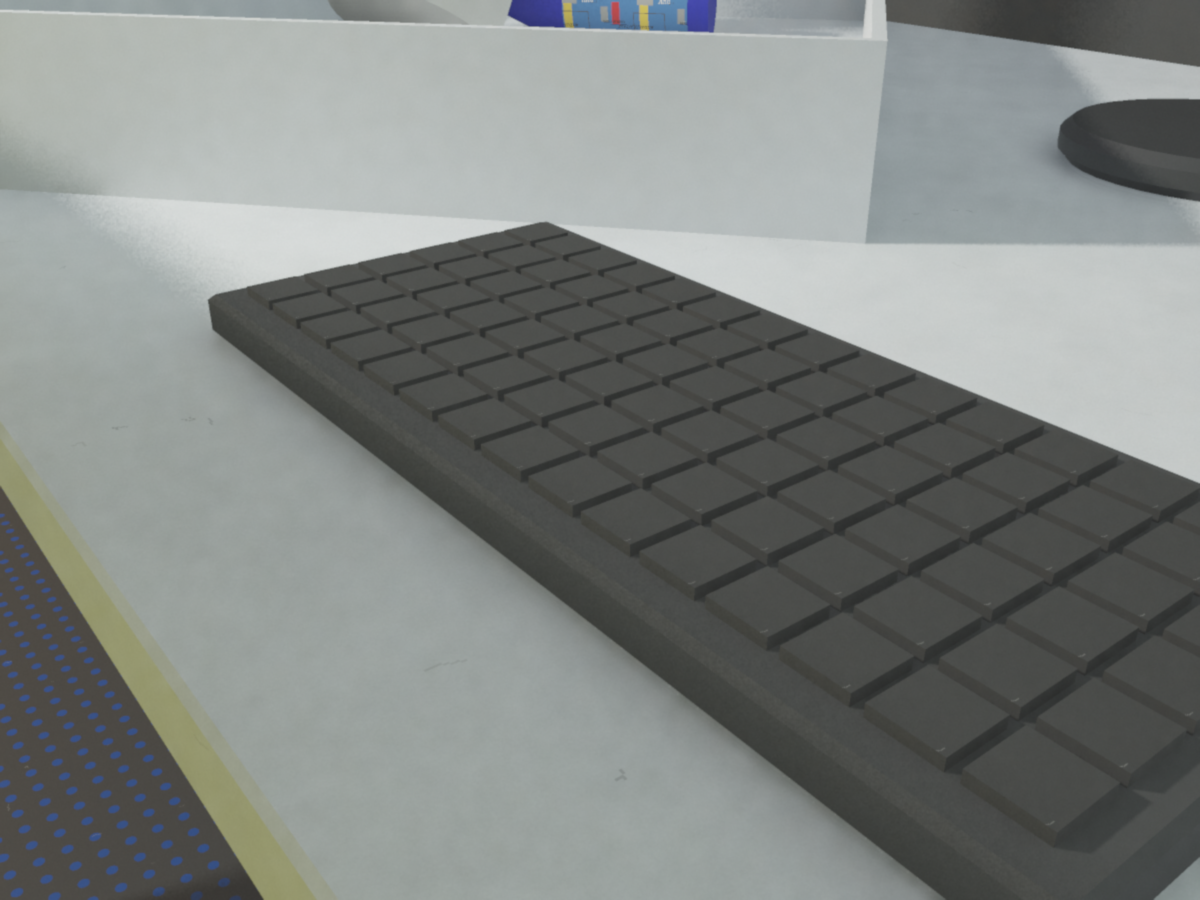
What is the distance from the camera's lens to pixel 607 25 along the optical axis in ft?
2.827

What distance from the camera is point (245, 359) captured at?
13.96 inches

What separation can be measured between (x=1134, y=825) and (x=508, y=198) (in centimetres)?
36.2

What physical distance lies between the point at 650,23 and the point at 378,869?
77.3 centimetres

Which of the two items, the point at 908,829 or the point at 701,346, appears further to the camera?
the point at 701,346

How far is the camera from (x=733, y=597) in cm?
21.5

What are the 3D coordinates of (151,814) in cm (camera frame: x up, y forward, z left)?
(-41.1, 132.7, 50.6)

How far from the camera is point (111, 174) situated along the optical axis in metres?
0.508

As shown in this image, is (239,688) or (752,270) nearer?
(239,688)

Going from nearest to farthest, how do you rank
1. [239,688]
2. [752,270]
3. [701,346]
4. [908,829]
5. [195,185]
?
[908,829]
[239,688]
[701,346]
[752,270]
[195,185]

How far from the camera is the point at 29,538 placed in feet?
6.048

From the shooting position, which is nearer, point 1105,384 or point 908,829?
point 908,829

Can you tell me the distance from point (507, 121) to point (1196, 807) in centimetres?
36.2

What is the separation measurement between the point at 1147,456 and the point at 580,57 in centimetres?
25.5

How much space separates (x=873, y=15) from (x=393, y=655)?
0.364m

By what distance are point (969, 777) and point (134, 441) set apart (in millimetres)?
226

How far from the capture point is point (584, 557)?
0.763 ft

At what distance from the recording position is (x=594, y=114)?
0.453 metres

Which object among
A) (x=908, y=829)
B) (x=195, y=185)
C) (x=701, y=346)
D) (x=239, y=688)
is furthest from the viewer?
(x=195, y=185)

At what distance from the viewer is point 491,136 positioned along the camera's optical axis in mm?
466

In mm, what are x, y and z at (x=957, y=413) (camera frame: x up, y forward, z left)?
(9, 288, -88)

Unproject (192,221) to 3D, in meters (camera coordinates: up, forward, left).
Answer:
(0.093, 0.480, 0.166)

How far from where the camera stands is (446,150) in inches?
18.58
